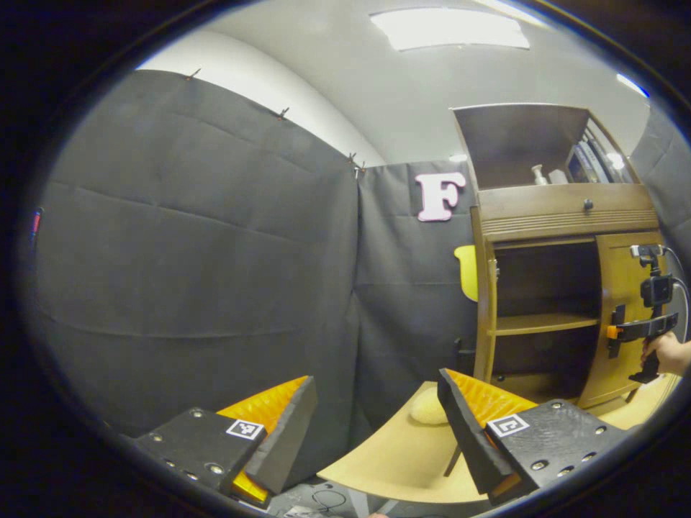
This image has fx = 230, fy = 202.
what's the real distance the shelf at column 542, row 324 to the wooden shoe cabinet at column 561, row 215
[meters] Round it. Best guess: 0.33 meters.
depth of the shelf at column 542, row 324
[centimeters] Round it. Roughly 40 centimeters.
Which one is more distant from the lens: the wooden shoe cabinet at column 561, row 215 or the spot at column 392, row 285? The spot at column 392, row 285 lies farther out.
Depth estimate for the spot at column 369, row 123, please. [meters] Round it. Looks like 2.56 meters.
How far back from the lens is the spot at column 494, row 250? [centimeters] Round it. Roughly 49 centimeters from the viewpoint.
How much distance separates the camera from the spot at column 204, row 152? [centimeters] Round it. It's 65 centimeters away.
